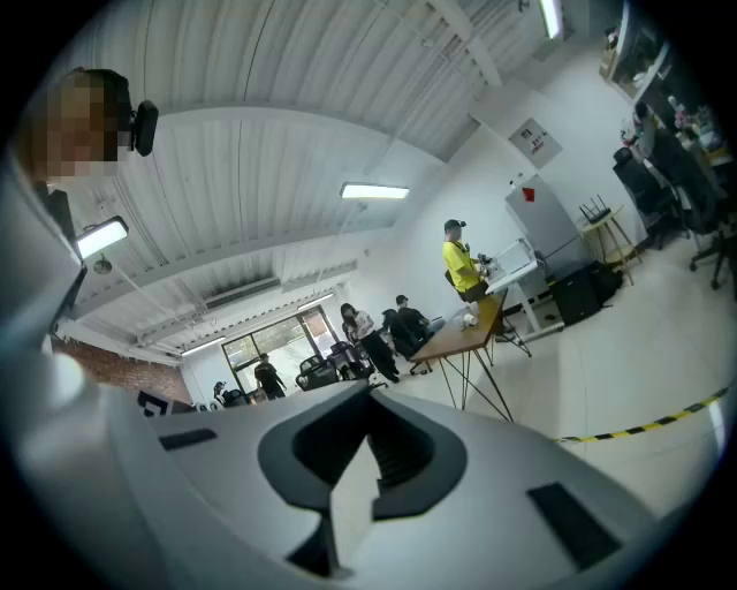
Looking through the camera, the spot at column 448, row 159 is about two hundred thirty-four centimetres away.
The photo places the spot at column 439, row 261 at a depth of three hundred twelve centimetres.
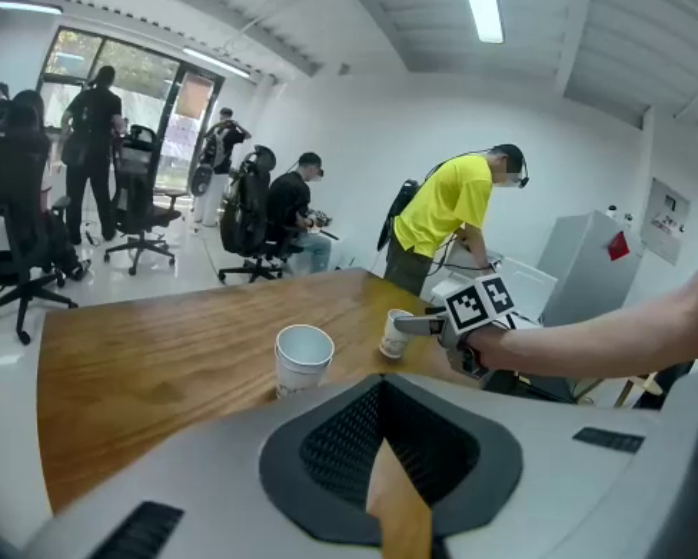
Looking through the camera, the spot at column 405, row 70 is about one hundred eighty-three centimetres away.
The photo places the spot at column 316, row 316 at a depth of fifty-three centimetres.
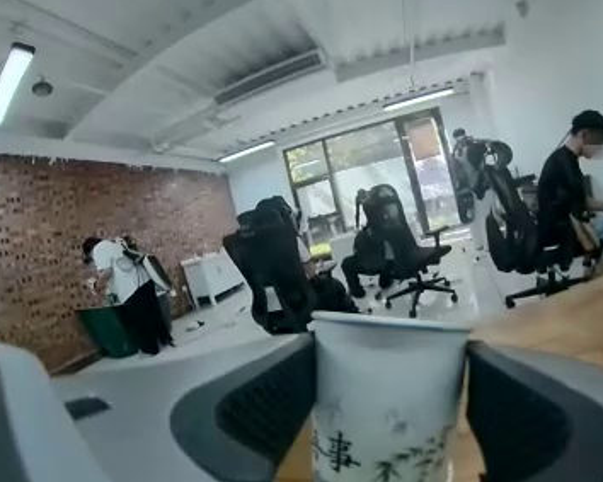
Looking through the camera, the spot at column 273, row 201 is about one hundred seventy-three centimetres away.
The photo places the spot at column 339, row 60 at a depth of two hundred eighty centimetres.
